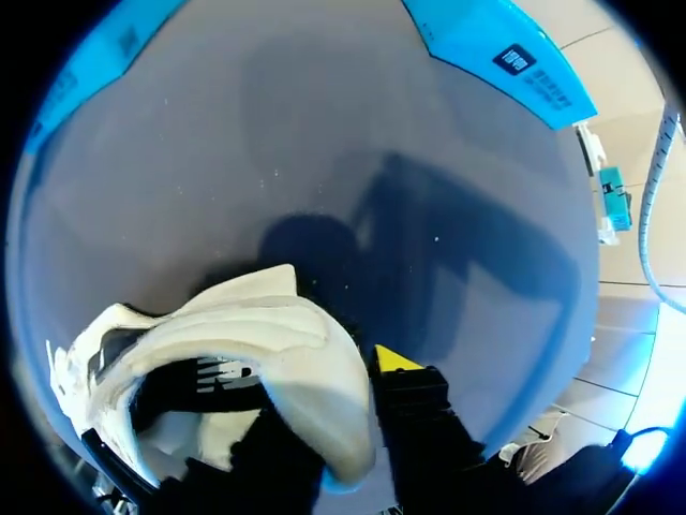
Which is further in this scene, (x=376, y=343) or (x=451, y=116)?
(x=451, y=116)

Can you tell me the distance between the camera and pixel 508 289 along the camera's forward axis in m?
0.219

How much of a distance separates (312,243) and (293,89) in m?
0.137

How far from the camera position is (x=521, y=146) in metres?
0.233

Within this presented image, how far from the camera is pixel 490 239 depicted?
20.6 cm

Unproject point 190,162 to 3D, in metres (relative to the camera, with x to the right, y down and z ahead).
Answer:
(-0.128, -0.078, 0.124)

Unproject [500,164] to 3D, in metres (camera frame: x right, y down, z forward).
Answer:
(0.171, -0.120, 0.214)

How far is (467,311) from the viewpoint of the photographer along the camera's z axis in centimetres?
19.9

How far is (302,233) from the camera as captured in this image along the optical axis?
6.02 inches

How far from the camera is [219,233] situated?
0.135 m

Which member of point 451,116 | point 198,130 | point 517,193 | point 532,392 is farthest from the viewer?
point 532,392

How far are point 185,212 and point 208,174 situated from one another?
3.3cm

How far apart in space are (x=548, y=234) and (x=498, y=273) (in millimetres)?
152

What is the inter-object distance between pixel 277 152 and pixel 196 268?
0.102m

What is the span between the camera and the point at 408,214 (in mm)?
177

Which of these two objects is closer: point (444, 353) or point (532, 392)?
point (444, 353)

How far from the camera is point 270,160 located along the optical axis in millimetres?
144

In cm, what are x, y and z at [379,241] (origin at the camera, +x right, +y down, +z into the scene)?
(1.7, -1.7, 17.0)

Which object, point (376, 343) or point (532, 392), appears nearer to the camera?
point (376, 343)

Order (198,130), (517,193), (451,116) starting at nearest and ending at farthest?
1. (198,130)
2. (451,116)
3. (517,193)

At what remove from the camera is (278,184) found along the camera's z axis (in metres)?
0.146

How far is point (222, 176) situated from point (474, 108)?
0.284 m

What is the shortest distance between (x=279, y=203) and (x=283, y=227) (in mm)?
18
